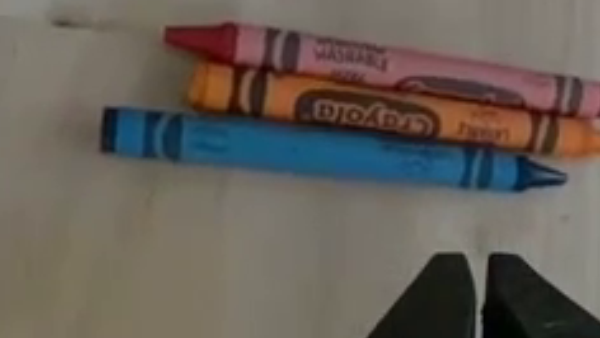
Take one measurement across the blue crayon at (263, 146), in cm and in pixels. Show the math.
Actual span: about 9.1 cm
Endpoints: (101, 129), (566, 178)
Apparent span = sqrt((566 - 101)^2 + (178 - 129)^2) = 468 px
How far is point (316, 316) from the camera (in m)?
0.157
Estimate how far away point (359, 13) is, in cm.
16.6
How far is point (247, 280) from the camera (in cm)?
15.4
